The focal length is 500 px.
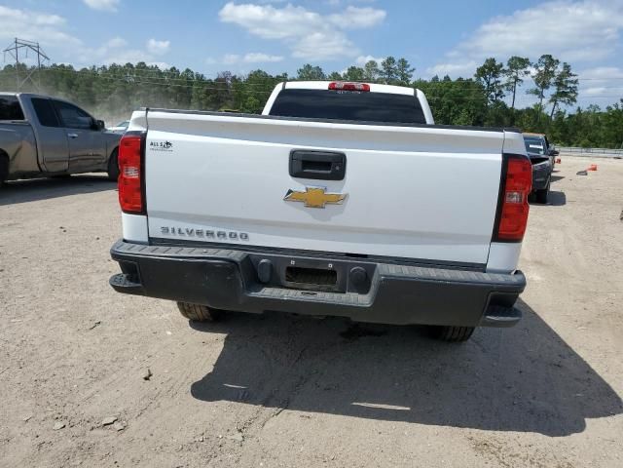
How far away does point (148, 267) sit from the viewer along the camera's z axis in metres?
2.91

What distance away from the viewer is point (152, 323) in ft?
13.9

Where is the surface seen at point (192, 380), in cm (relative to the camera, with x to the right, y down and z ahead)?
(-81, 99, 338)

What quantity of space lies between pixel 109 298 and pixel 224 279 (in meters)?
2.36

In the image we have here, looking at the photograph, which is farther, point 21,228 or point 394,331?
point 21,228

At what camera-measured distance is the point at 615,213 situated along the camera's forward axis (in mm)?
11492

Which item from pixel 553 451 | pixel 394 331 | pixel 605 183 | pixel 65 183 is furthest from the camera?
pixel 605 183

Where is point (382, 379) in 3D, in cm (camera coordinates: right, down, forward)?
(49, 102, 350)

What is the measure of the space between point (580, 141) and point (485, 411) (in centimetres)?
8134

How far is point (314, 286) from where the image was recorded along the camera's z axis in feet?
9.84

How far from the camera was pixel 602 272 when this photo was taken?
6.54 metres

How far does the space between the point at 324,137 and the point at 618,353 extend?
124 inches

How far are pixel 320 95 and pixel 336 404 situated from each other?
321 cm

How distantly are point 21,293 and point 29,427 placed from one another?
7.36ft

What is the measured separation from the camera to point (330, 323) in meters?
4.38

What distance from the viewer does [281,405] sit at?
10.3ft

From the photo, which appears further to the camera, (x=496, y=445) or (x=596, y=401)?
(x=596, y=401)

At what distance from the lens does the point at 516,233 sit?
2.82 m

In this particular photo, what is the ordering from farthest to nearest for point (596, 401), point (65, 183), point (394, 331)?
point (65, 183)
point (394, 331)
point (596, 401)

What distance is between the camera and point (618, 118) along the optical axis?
230 feet

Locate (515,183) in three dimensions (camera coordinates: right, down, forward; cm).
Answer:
(112, -28, 275)

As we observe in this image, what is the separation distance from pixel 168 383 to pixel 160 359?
36cm
